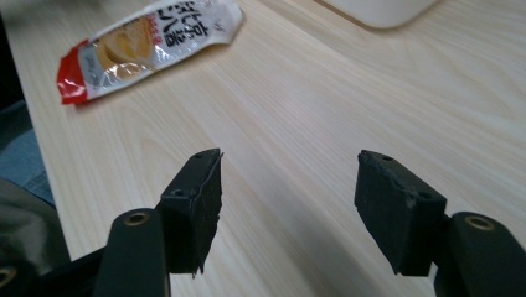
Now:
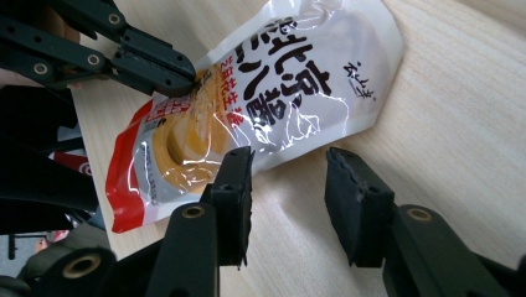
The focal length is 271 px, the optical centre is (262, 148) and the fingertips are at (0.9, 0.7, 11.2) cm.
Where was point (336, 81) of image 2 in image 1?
[211, 30]
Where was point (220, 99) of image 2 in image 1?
[147, 31]
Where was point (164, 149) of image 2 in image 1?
[105, 55]
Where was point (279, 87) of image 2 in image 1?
[183, 29]
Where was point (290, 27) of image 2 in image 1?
[191, 4]
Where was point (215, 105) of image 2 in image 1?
[144, 34]
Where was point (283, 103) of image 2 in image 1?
[184, 36]
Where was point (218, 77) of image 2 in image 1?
[145, 21]
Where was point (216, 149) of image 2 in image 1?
[143, 55]
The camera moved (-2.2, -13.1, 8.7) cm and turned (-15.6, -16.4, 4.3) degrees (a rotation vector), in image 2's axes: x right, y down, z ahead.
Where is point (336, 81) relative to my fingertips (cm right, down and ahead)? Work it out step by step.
Same point in image 1: (211, 30)
Lens distortion: small
With the camera's turn undone = (211, 30) rotated by (15.6, 16.4, -4.3) degrees = (274, -67)
Disparity in y = -67 - 81 = -148 px
Pixels from centre = -67 - 148 = -215 px
Depth = (focal length * move down - pixels from centre * move ahead) / disparity = (271 * (-13.1) - (-215) * 8.7) / (-148) = (-3550.1 - (-1870.5)) / (-148) = -1679.6 / (-148) = 11.3 cm
Right of the camera = (x - centre x) * depth / focal length = (336 - 262) * 11.3 / 271 = 3.1 cm
Down from the camera = (y - centre y) * depth / focal length = (81 - 148) * 11.3 / 271 = -2.8 cm
Offset = (right, down, depth) - fingertips = (3.1, -2.8, 11.3) - (0.9, 0.7, 11.2) = (2.2, -3.5, 0.1) cm
Between the fingers? no
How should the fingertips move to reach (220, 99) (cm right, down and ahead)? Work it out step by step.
Same point in image 1: (147, 31)
Lens distortion: small
With the camera's turn undone = (147, 31) rotated by (15.6, 16.4, -4.3) degrees = (208, -48)
Disparity in y = -48 - 99 = -147 px
Pixels from centre = -48 - 148 = -196 px
Depth = (focal length * move down - pixels from centre * move ahead) / disparity = (271 * (-13.1) - (-196) * 8.7) / (-147) = (-3550.1 - (-1705.2)) / (-147) = -1844.9 / (-147) = 12.6 cm
Right of the camera = (x - centre x) * depth / focal length = (220 - 262) * 12.6 / 271 = -2.0 cm
Down from the camera = (y - centre y) * depth / focal length = (99 - 148) * 12.6 / 271 = -2.3 cm
Offset = (right, down, depth) - fingertips = (-2.0, -2.3, 12.6) - (0.9, 0.7, 11.2) = (-2.9, -3.0, 1.4) cm
Between the fingers? no
